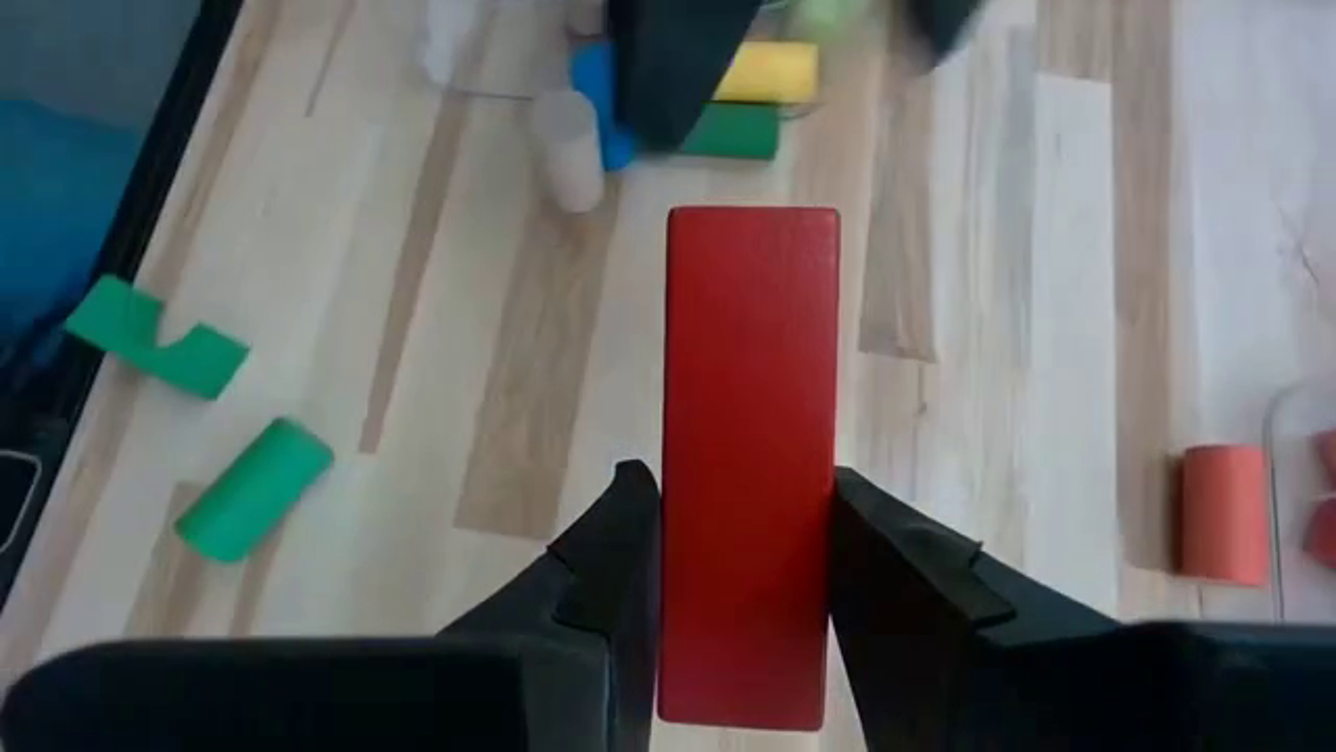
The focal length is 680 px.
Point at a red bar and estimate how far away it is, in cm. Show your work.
Location: (754, 257)
Opposite edges: (662, 465), (831, 470)
Span in the image = √((831 - 662)² + (470 - 465)²) = 169 px
Physical span ≈ 2.4 cm
Distance from the camera = focal length × physical span / span in the image = 680 × 2.4 / 169 = 9.7 cm
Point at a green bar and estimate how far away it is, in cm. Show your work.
Location: (253, 494)
Opposite edges: (228, 466), (281, 517)
Span in the image = √((281 - 228)² + (517 - 466)²) = 74 px
Physical span ≈ 3.0 cm
Distance from the camera = focal length × physical span / span in the image = 680 × 3.0 / 74 = 27.6 cm
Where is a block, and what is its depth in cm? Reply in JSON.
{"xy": [113, 320], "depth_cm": 30.2}
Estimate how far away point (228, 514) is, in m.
0.284
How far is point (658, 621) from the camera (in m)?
0.101
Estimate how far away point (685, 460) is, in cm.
9.8
